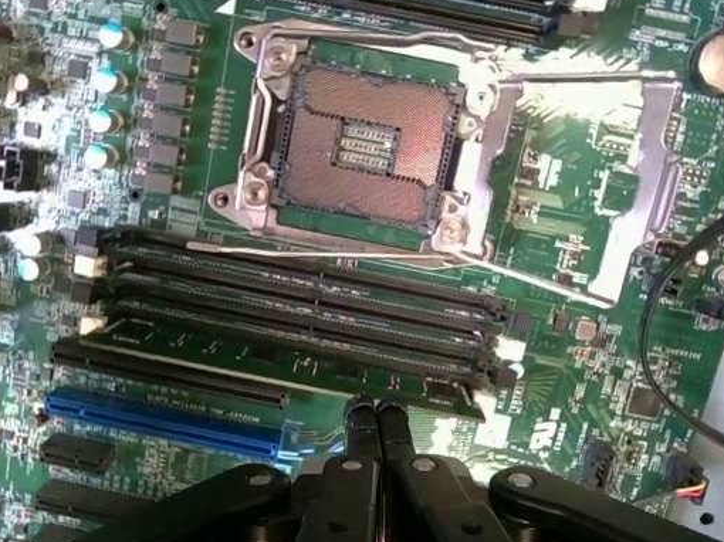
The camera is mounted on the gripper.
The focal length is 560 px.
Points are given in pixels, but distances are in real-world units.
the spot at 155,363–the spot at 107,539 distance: 5.0 inches.
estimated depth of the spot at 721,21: 7.4 inches.
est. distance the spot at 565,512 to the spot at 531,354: 4.7 inches.
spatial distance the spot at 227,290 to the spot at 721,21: 7.5 inches.
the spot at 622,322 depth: 8.2 inches.
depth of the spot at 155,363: 7.9 inches.
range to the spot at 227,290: 7.9 inches.
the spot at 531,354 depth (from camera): 8.2 inches.
